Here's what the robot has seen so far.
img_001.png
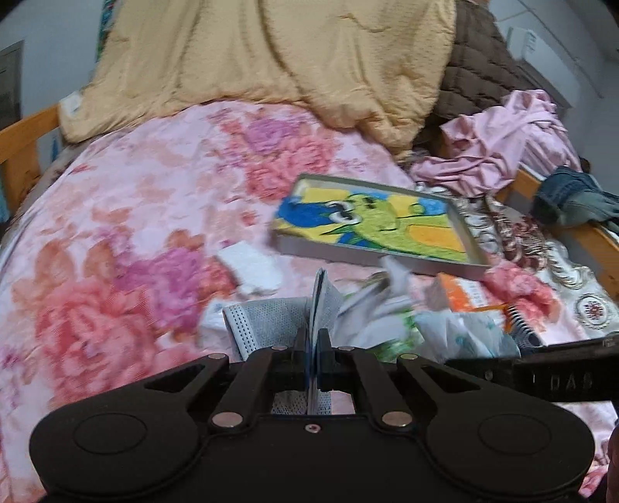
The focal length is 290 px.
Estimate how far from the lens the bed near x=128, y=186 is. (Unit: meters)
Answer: Roughly 0.369 m from the viewpoint.
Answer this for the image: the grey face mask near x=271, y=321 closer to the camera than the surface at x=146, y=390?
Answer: no
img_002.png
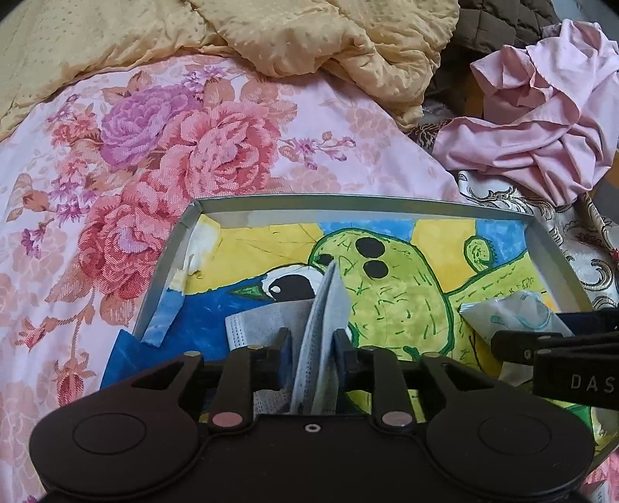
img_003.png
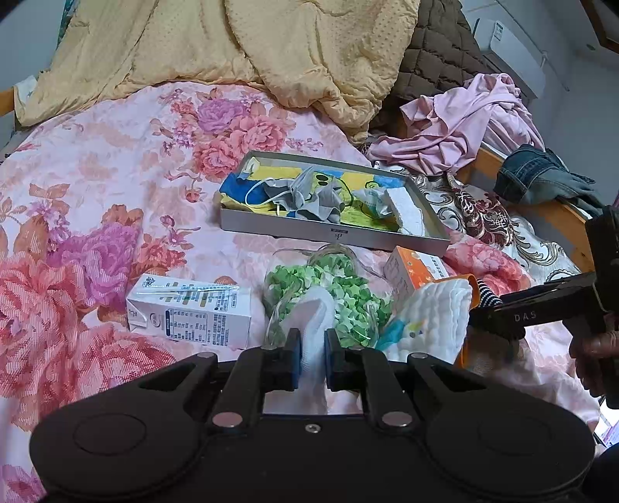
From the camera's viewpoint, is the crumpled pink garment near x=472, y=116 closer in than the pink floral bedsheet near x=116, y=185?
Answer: no
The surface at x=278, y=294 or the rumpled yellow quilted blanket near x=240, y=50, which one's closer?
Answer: The surface at x=278, y=294, it seems.
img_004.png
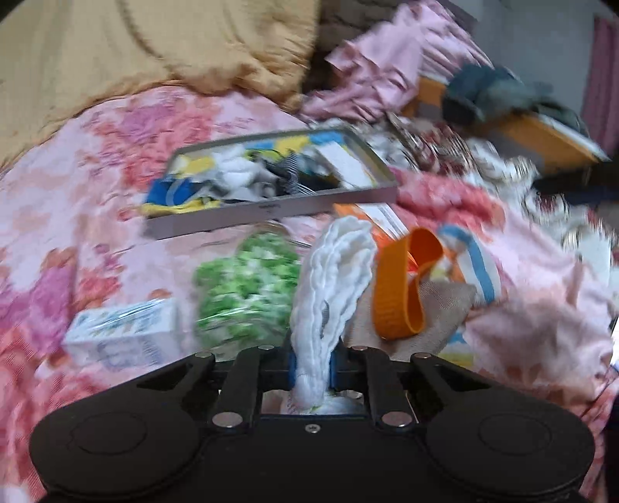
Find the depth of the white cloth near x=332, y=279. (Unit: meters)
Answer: I'd estimate 0.129 m.
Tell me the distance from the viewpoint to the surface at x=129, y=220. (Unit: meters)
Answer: The depth is 0.377 m.
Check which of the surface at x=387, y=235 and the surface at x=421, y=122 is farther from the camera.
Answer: The surface at x=421, y=122 is the more distant one.
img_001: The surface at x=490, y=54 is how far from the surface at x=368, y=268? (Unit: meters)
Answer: My estimate is 0.928 m.
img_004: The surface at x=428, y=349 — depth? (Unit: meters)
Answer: Around 0.202 m.
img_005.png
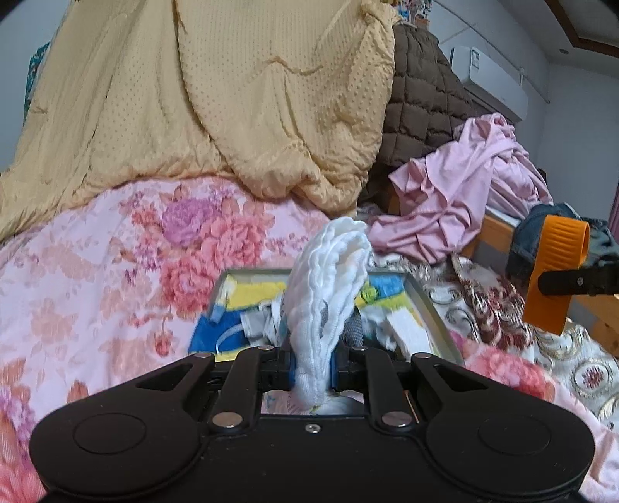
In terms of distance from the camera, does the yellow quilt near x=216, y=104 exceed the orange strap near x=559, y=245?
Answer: yes
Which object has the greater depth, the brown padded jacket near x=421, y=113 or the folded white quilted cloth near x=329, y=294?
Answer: The brown padded jacket is further away.
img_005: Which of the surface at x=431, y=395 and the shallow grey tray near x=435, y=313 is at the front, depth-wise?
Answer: Going with the surface at x=431, y=395.
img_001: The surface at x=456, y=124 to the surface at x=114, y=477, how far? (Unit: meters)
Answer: I'd say 0.945 m.
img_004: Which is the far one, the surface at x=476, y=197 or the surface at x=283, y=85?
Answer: The surface at x=283, y=85 is deeper.
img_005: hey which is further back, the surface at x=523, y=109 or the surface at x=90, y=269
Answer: The surface at x=523, y=109, I'd say.
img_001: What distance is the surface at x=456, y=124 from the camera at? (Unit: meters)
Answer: Somewhere near 0.714 m.
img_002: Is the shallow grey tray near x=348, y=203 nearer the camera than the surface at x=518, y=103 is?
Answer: yes
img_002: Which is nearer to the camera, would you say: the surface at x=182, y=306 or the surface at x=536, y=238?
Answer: I'd say the surface at x=182, y=306.
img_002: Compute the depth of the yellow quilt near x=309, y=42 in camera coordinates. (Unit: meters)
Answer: It's 0.286 m away.
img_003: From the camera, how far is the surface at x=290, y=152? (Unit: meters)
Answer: Somewhere near 0.644 m.
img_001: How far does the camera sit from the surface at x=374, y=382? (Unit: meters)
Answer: It's roughly 0.079 m from the lens.
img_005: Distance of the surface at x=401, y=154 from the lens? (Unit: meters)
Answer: About 0.715 m.
